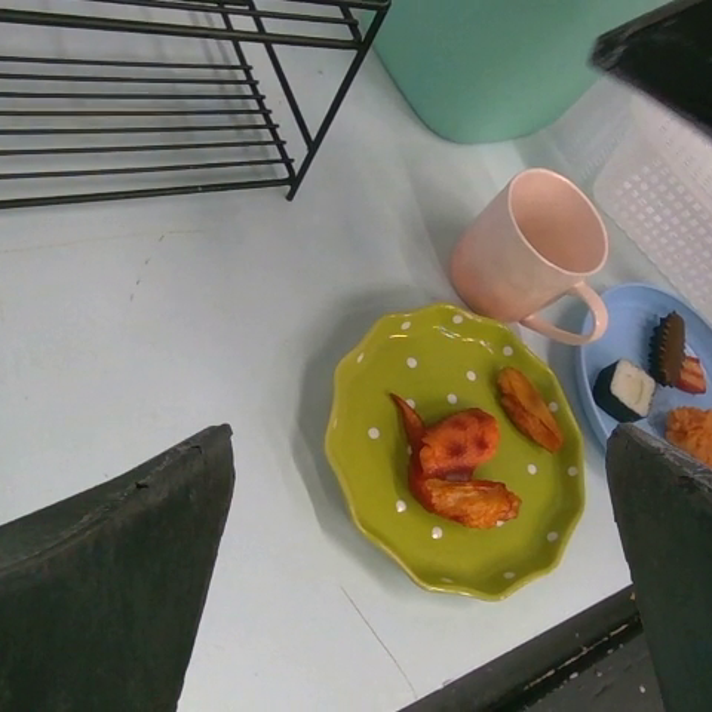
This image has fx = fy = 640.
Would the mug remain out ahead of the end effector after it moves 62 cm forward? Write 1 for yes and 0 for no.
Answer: 0
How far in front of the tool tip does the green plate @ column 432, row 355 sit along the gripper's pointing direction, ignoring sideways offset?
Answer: ~20.8 cm
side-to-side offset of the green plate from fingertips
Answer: Right: 0.7 cm
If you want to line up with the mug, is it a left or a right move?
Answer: Right
